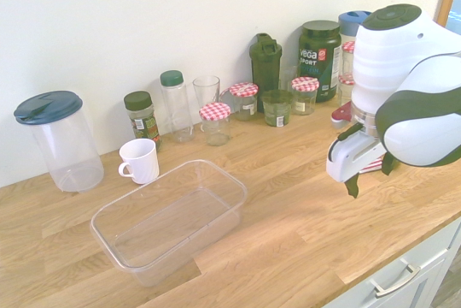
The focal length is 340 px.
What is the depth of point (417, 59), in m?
0.420
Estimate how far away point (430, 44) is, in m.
0.400
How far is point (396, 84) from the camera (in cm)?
44.5
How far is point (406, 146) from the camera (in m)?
0.375
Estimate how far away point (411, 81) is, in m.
0.387
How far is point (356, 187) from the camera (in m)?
0.622
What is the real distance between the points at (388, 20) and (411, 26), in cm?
2.6
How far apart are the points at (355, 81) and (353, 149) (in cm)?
10.4
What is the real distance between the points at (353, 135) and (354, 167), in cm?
5.9
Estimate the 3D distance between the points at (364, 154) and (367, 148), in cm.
1.0
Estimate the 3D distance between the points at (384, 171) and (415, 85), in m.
0.335
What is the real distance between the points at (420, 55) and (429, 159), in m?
0.135
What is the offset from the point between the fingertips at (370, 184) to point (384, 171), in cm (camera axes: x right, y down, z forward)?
3.2, -2.5, 0.7
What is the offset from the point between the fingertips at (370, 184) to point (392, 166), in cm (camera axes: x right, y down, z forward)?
3.5, -3.6, -2.0
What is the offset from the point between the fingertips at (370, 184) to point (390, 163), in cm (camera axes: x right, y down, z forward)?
3.0, -4.1, -2.3
